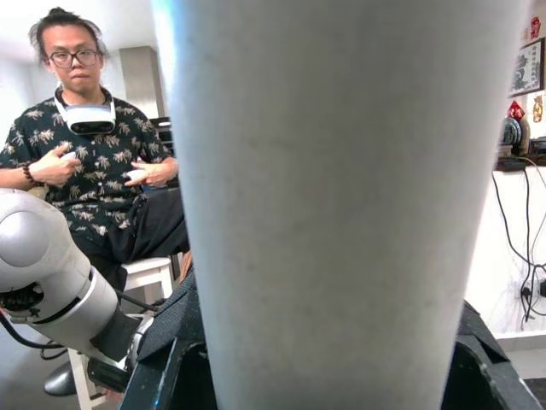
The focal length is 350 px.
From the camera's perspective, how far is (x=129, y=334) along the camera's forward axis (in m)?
0.315

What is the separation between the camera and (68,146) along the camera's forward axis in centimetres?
100.9

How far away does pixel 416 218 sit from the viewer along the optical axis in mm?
48

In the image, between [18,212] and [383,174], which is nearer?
[383,174]

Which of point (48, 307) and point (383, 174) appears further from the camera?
point (48, 307)

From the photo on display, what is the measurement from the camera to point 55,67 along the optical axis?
0.999 metres

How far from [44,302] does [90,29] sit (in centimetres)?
99.5

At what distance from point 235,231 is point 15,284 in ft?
0.881

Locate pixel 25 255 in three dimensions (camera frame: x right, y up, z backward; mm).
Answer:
(-172, -36, -241)

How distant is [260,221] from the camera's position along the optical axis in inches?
1.97

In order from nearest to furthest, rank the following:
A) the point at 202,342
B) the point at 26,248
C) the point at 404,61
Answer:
1. the point at 404,61
2. the point at 202,342
3. the point at 26,248

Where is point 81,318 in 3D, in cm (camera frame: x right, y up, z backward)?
(-15.8, -9.5, -28.7)

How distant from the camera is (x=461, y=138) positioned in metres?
0.047

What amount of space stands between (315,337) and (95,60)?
1169mm

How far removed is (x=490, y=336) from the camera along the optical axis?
0.224 feet

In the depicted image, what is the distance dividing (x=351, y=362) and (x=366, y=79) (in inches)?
1.68

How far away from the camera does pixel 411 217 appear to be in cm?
4.8
